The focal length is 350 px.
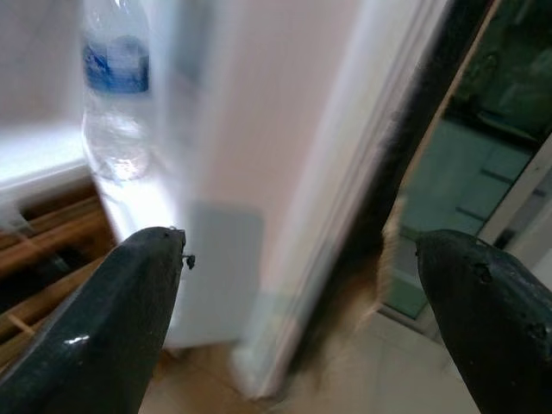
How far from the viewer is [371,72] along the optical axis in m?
0.128

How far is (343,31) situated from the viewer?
12.6cm

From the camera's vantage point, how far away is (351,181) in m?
0.143

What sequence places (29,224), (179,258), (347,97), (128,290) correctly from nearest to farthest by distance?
(128,290)
(179,258)
(347,97)
(29,224)

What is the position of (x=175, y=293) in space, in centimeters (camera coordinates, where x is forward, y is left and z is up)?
(9.4, 2.7, -2.4)

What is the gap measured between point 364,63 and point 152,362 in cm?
11.6

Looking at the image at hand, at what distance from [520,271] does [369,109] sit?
7.8 cm

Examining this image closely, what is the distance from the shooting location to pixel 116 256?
0.073m

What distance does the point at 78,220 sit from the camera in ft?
1.378

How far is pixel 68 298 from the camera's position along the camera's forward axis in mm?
64

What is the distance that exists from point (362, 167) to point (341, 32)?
51 millimetres

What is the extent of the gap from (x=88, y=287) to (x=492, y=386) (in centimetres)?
8.2

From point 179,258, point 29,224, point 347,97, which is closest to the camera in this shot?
point 179,258

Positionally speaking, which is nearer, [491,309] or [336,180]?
[491,309]

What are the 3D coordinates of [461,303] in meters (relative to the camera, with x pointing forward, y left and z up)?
(0.079, -0.042, -0.022)

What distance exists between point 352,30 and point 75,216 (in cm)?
40.3

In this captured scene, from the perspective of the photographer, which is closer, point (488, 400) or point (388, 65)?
point (488, 400)

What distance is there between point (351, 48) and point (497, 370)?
108 mm

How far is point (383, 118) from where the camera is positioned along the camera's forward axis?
0.133 meters

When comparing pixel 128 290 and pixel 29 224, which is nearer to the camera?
pixel 128 290

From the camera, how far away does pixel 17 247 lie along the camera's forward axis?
14.59 inches

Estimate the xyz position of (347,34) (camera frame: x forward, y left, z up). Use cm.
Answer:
(12.6, -2.6, 6.2)

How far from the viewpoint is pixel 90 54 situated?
30.6cm
